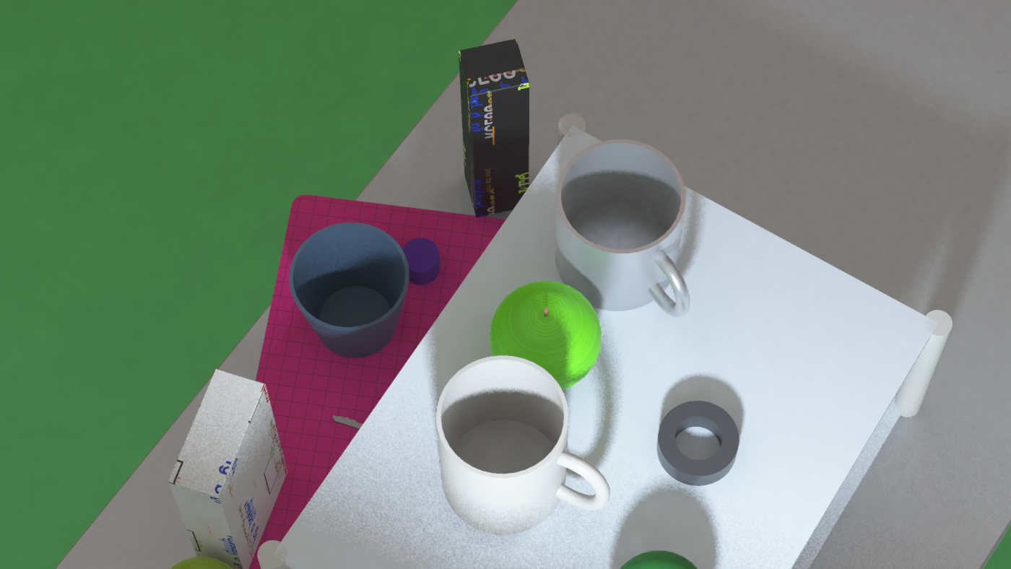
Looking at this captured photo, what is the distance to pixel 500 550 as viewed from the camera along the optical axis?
1596 millimetres

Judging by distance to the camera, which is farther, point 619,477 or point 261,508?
point 261,508

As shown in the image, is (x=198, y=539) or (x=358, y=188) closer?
(x=198, y=539)

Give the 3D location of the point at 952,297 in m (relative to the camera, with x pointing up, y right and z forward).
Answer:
(-0.010, 0.349, 1.842)

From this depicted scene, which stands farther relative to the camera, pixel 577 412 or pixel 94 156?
pixel 94 156

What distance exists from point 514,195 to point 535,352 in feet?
0.953

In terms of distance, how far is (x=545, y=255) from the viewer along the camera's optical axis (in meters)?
1.690

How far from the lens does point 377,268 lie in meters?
1.817

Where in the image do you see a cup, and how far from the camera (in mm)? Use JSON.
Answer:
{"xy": [350, 287], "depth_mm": 1845}

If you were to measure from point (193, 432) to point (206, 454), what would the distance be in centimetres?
1.9

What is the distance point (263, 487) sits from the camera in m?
1.718

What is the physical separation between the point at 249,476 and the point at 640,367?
11.26 inches

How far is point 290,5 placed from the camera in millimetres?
2841

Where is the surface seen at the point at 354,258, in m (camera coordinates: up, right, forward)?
(0.020, -0.116, 1.814)

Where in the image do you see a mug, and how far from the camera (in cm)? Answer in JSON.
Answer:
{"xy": [508, 437], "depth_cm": 162.7}

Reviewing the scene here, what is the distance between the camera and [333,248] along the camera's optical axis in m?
1.799

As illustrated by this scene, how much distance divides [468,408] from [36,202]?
4.138ft

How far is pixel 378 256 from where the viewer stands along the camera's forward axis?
1804 mm

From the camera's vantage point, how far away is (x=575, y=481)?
1617mm
